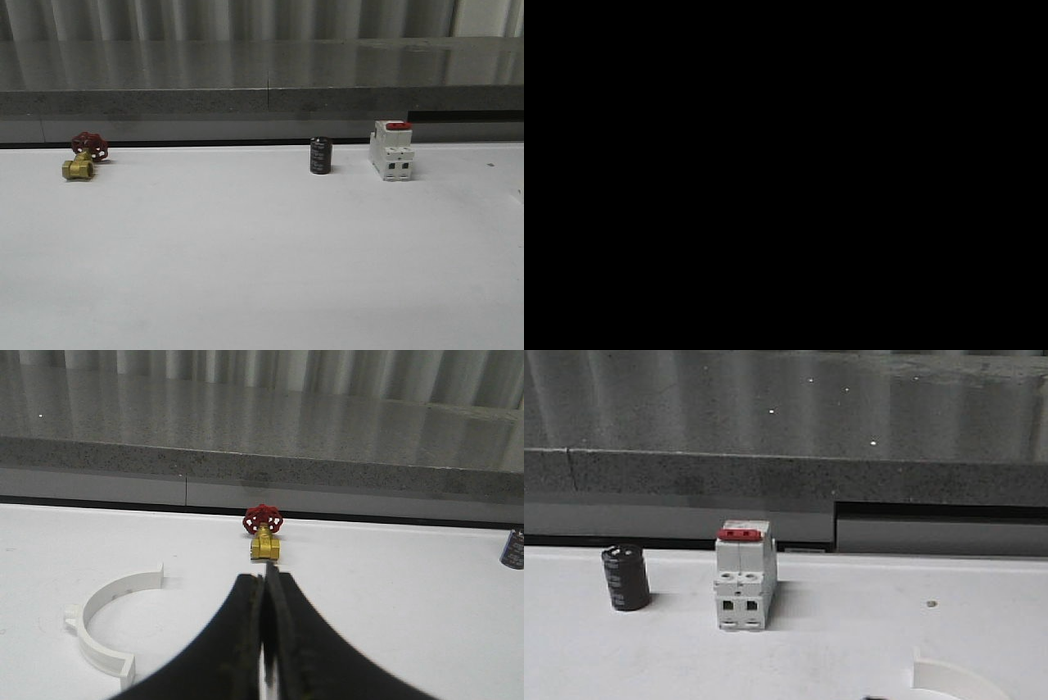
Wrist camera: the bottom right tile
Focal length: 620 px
What is the length of the black cylinder at <624, 578> at its widest or tallest, whichever is longer? (in centimeters) A rough figure will do. Reply in plain English.
Judging from the image, the black cylinder at <624, 578> is about 5 centimeters long.

In this picture, how far from the camera is the black cylinder at <624, 578>? (in centimeters) A rough figure will do. Reply in plain English.
The black cylinder at <624, 578> lies at roughly 48 centimeters from the camera.

